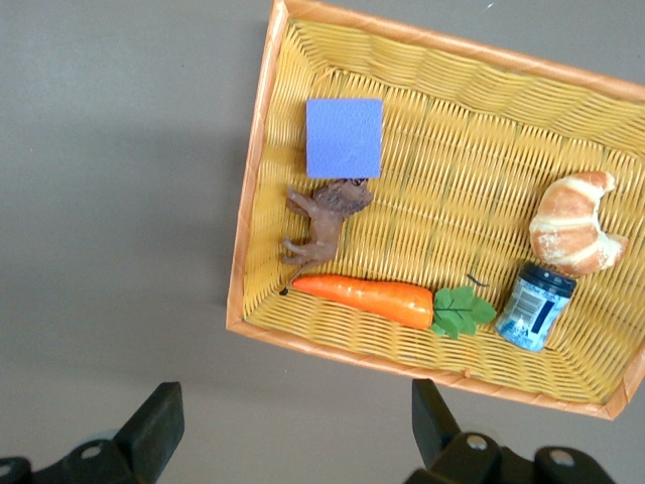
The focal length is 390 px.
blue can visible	true
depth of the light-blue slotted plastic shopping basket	not in frame
